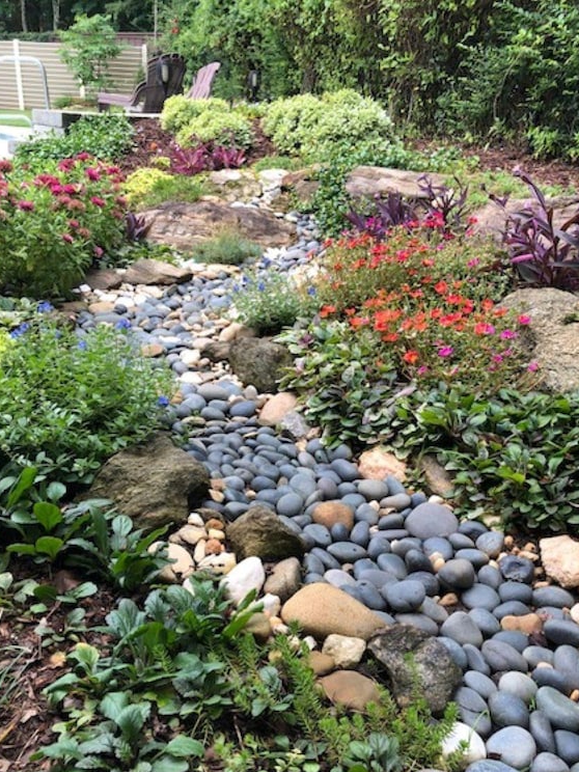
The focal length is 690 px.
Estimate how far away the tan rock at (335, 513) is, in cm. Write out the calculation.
Edge pixels: (310, 513), (354, 515)
Actual span ≈ 17.5 cm
Apparent span = √((354 - 310)² + (515 - 513)²) = 44 px
Depth = focal length × actual span / apparent span = 690 × 17.5 / 44 = 274.4 cm
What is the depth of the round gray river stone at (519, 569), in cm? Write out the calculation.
Edge pixels: (499, 568), (534, 568)
Actual span ≈ 12.7 cm
Apparent span = 534 - 499 = 35 px
Depth = focal length × actual span / apparent span = 690 × 12.7 / 35 = 250.4 cm
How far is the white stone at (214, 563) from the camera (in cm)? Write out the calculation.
Edge pixels: (197, 569), (236, 560)
Actual span ≈ 14.2 cm
Apparent span = √((236 - 197)² + (569 - 560)²) = 40 px
Depth = focal length × actual span / apparent span = 690 × 14.2 / 40 = 244.9 cm
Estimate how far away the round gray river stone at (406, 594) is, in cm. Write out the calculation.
Edge pixels: (381, 594), (426, 594)
Actual span ≈ 15.0 cm
Apparent span = 426 - 381 = 45 px
Depth = focal length × actual span / apparent span = 690 × 15.0 / 45 = 230.0 cm
